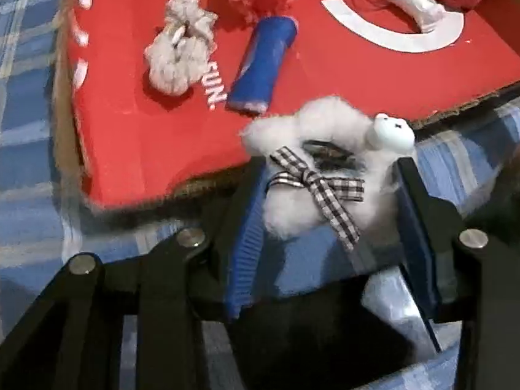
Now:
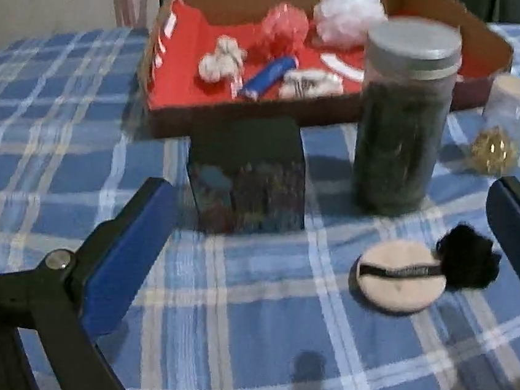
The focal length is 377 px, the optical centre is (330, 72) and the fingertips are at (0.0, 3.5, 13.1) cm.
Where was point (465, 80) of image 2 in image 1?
out of view
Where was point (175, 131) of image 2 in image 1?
[144, 215]
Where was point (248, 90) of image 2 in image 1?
[240, 98]
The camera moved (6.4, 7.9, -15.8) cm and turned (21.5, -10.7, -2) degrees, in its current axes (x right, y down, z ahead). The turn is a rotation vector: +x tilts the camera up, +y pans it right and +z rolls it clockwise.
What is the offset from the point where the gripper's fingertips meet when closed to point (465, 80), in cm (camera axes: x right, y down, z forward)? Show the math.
In image 1: out of view, so can't triangulate
Estimated depth ≈ 35.0 cm
Right of the camera ≈ 13.1 cm
Down from the camera ≈ 0.8 cm
From the fingertips = (right, down, depth) − fingertips = (13.1, 0.8, 35.0) − (0.0, 3.5, 13.1) = (13.1, -2.7, 21.9) cm
Between the fingers? no
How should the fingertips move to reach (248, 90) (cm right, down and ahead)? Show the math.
In image 1: (240, 98)
Lens distortion: small
Corrected for the turn = (240, 98) rotated by (-21.5, 10.7, 2) degrees = (304, 246)
Shift in y = 246 − 90 = 156 px
Pixels from centre = 246 − 72 = 174 px
Depth = (focal length × move down − pixels from centre × move ahead) ÷ shift = (377 × 7.9 − 174 × (-15.8)) ÷ 156 = (2978.3 − (-2749.2)) ÷ 156 = 5727.5 ÷ 156 = 36.7 cm
Right of the camera = (x − centre x) × depth ÷ focal length = (248 − 330) × 36.7 ÷ 377 = -8.0 cm
Down from the camera = (y − centre y) × depth ÷ focal length = (90 − 72) × 36.7 ÷ 377 = 1.8 cm
From the fingertips = (right, down, depth) − fingertips = (-8.0, 1.8, 36.7) − (0.0, 3.5, 13.1) = (-8.0, -1.7, 23.6) cm
Between the fingers? no
